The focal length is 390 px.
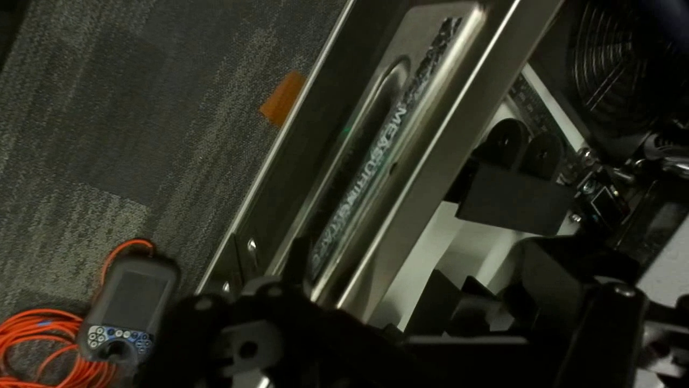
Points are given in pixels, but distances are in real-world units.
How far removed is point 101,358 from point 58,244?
11.78 inches

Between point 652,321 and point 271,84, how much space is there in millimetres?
938

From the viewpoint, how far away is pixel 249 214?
2.638 feet

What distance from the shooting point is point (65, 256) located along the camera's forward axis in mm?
923

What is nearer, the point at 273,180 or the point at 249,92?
the point at 273,180

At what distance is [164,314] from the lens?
1038 mm

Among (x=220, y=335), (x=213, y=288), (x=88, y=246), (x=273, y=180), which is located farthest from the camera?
(x=88, y=246)

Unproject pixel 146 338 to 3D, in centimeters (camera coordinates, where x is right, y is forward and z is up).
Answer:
(-51.2, 101.3, -36.3)

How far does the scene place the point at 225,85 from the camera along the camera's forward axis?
3.031ft

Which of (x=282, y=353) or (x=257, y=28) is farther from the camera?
(x=257, y=28)

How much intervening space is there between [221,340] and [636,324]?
0.101 meters

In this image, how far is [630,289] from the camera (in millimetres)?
116

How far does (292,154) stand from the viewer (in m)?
0.707

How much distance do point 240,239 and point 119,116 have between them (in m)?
0.388

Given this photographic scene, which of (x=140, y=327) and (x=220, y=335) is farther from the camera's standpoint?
(x=140, y=327)

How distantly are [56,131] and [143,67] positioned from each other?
221 millimetres

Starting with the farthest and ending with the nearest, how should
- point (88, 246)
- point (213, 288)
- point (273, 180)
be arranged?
point (88, 246) > point (213, 288) > point (273, 180)

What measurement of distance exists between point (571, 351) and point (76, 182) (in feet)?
3.355

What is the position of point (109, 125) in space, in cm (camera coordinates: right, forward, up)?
(-51.6, 86.0, 15.4)

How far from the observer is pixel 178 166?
94.9 centimetres

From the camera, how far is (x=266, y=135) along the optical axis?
0.995m

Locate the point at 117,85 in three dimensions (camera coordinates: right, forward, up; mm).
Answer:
(-485, 840, 235)

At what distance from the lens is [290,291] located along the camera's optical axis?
4.55 inches
